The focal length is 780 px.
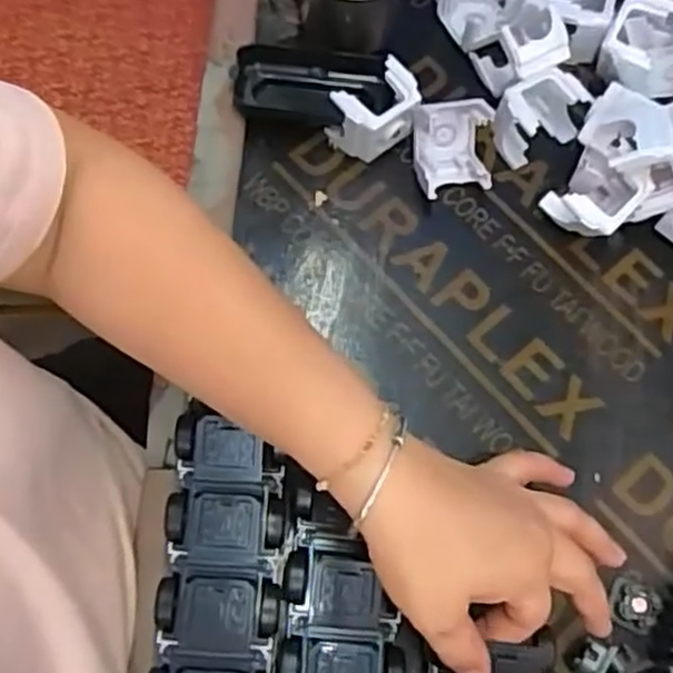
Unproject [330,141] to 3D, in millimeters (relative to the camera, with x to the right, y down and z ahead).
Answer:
(-4, -134, 533)

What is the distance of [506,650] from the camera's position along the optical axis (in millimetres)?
368

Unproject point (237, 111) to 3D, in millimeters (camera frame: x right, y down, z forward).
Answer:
(-67, -153, 525)

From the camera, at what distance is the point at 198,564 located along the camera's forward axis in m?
0.397

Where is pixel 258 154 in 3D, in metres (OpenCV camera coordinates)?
(-0.053, -0.124, 0.525)

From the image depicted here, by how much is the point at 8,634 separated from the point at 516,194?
0.403 m

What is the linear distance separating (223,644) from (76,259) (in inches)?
7.90

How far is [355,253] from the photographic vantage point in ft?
1.667

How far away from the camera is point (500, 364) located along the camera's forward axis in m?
0.493

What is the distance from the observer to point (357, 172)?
531 millimetres

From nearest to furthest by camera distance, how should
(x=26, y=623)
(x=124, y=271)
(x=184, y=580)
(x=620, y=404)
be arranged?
(x=26, y=623), (x=124, y=271), (x=184, y=580), (x=620, y=404)

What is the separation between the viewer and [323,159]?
0.531 metres

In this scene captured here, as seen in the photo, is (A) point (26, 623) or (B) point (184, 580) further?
(B) point (184, 580)

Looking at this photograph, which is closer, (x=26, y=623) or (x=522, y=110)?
(x=26, y=623)

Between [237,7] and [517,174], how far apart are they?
0.235 metres

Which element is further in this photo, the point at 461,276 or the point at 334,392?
the point at 461,276

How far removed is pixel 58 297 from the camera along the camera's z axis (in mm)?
353

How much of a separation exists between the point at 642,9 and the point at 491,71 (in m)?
0.107

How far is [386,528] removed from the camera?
1.076 ft

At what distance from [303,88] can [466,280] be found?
7.04 inches

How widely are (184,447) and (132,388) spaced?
130mm

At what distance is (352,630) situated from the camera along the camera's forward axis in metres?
0.393

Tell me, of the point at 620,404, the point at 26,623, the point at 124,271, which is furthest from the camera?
the point at 620,404
